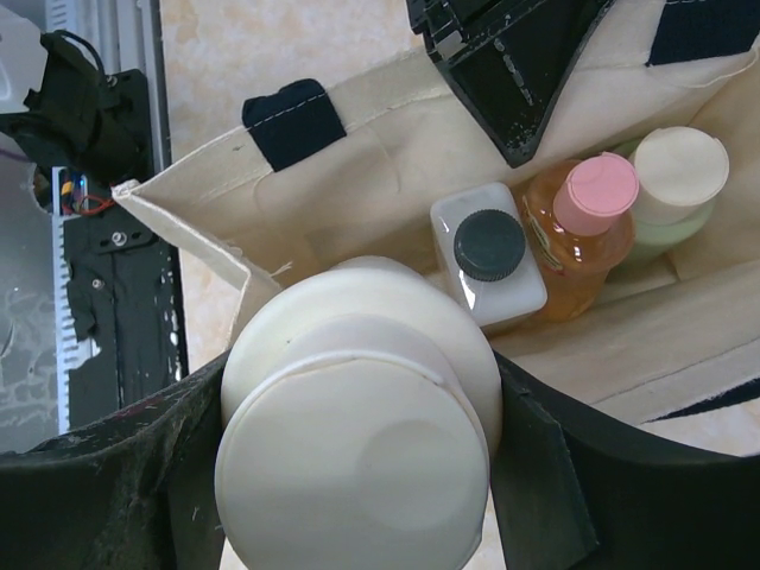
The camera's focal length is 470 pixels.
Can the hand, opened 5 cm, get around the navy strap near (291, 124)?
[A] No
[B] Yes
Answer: [B]
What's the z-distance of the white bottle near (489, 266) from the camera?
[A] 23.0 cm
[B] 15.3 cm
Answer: [A]
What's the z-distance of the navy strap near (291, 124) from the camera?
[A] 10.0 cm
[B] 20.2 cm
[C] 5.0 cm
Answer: [B]
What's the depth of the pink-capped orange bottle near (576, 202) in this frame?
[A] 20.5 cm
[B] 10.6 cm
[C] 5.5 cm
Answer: [A]
